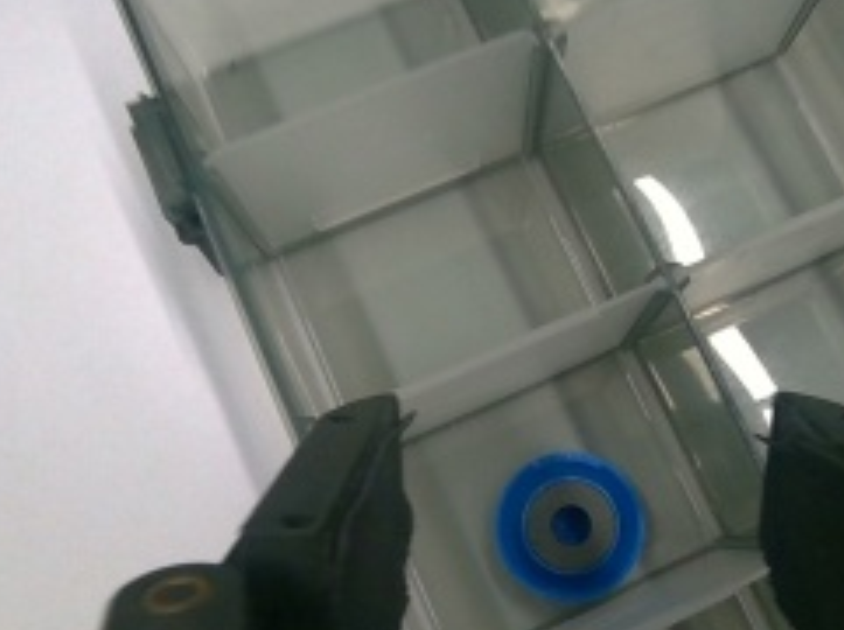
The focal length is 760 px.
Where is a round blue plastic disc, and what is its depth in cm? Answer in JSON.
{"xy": [572, 523], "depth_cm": 15.5}
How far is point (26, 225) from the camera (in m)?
0.16
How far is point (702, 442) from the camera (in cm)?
15.8
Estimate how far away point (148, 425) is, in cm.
15.7
